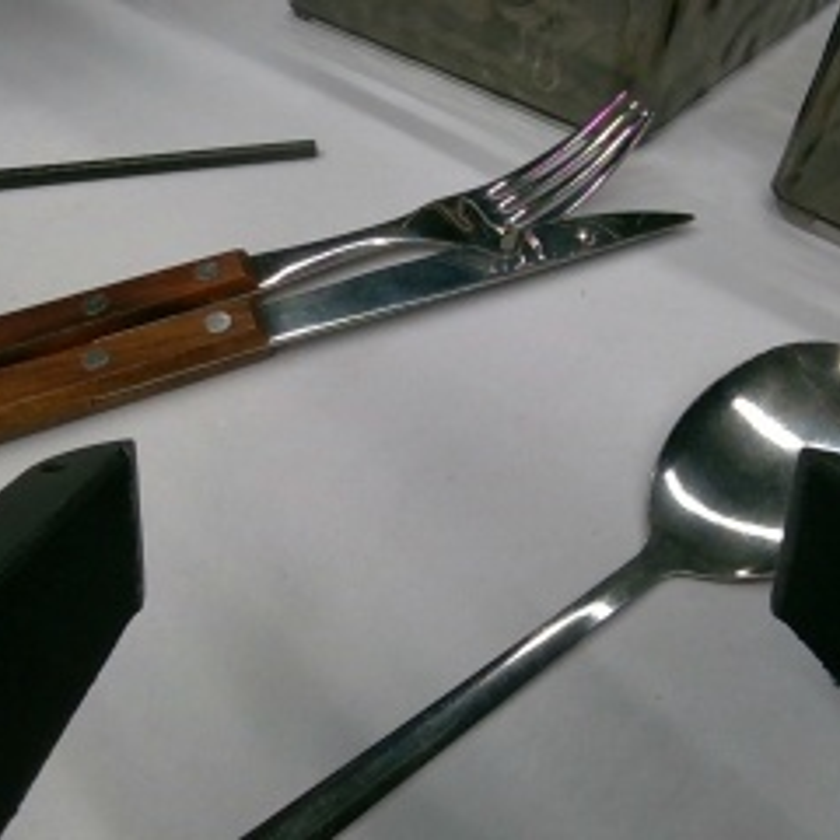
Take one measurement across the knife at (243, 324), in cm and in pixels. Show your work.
Actual size ~ 1.4 cm
Edge pixels: (236, 299), (253, 359)
Size in pixels = sqrt((253 - 236)**2 + (359 - 299)**2) = 62 px
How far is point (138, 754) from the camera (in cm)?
12.2
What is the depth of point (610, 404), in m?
0.16
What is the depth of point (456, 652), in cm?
12.8
